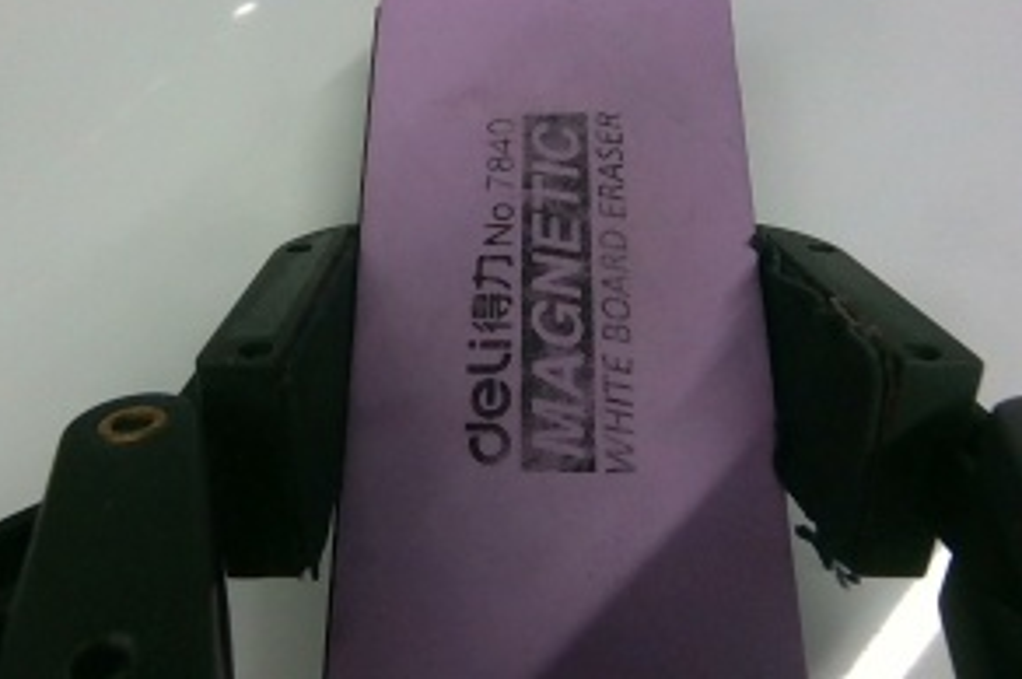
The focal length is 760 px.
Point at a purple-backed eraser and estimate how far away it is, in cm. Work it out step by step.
Position in the image: (565, 533)
Opposite edges: (358, 304), (757, 304)
Size in the image = 757 − 358 = 399 px
Actual size ≈ 4.4 cm
Depth = focal length × actual size ÷ size in the image = 760 × 4.4 ÷ 399 = 8.4 cm
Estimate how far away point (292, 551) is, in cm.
7.3
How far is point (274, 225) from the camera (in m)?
0.132
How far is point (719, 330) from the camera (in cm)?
8.3
